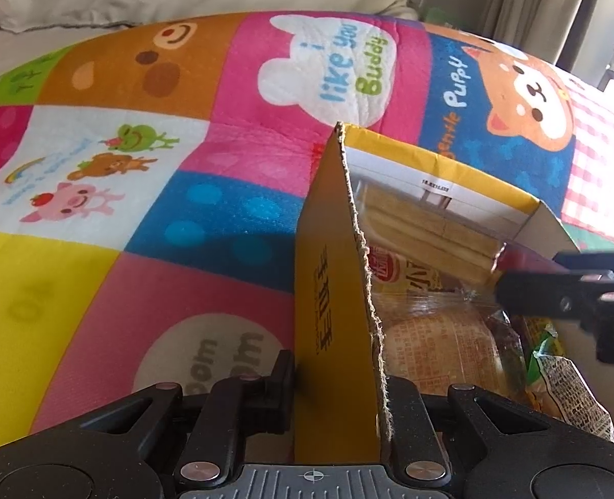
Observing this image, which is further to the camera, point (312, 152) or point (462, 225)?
point (312, 152)

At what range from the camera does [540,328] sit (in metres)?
0.18

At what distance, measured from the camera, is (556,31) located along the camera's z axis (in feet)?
1.87

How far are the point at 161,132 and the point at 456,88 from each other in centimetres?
29.4

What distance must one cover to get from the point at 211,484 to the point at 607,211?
0.54 meters

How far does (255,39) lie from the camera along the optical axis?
32.9cm

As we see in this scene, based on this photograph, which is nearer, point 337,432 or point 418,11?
point 337,432

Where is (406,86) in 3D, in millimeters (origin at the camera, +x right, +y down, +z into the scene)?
(97, -163, 344)

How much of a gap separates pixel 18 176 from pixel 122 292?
196mm

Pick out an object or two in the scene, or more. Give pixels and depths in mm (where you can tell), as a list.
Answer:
- clear-wrapped round bread (439, 345)
- yellow cardboard box (332, 289): 123 mm

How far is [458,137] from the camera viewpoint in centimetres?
35.5

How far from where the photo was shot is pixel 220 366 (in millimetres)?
158

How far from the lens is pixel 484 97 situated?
350mm

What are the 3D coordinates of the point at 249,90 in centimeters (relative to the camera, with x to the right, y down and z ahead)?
(-5.4, -15.0, 33.3)

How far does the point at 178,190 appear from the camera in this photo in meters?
0.25

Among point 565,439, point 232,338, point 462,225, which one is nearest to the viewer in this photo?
point 565,439

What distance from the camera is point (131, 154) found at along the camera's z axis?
0.29 m

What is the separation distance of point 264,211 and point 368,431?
0.19m
